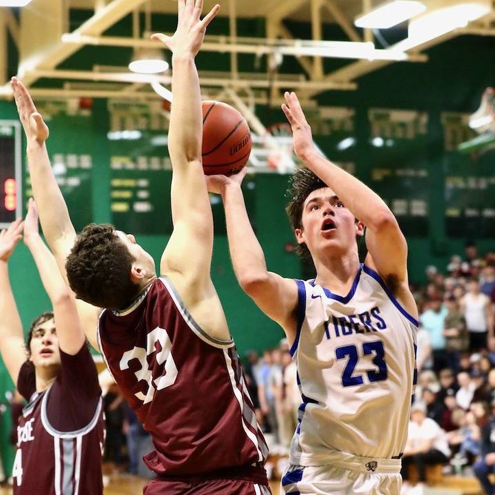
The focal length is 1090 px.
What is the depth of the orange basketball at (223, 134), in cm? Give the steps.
Opposite edges: (226, 104), (225, 176)
Physical size: about 25.3 cm
Size in the image = sqrt((226 - 225)^2 + (176 - 104)^2) = 72 px
Distance = focal length * physical size / size in the image = 1090 * 25.3 / 72 = 383.0 cm
